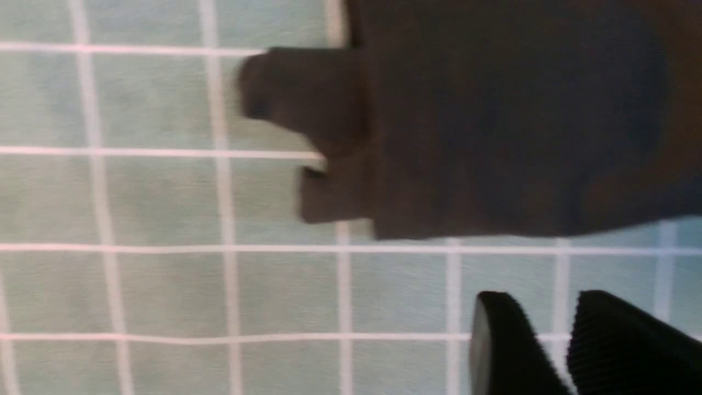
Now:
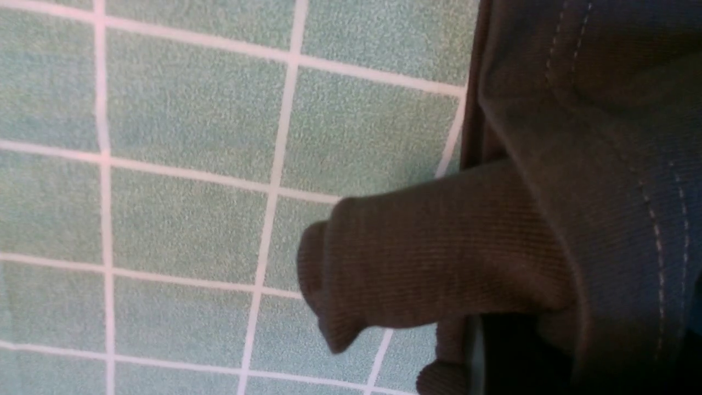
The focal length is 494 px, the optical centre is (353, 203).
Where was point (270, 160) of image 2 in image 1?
out of view
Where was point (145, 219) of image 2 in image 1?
out of view
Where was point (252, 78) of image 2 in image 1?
out of view
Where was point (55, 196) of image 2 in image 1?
out of view
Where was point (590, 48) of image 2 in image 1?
out of view
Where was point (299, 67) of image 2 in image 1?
out of view
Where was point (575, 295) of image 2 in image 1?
on the gripper
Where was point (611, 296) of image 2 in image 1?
moved
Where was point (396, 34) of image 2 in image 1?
out of view
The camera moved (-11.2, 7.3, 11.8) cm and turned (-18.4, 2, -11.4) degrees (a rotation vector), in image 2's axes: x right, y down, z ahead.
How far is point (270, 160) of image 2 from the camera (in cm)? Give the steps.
Match in image 1: out of view, so can't triangulate
Depth ≈ 14.3 cm
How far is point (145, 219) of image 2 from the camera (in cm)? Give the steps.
Match in image 1: out of view, so can't triangulate
Depth ≈ 15.2 cm
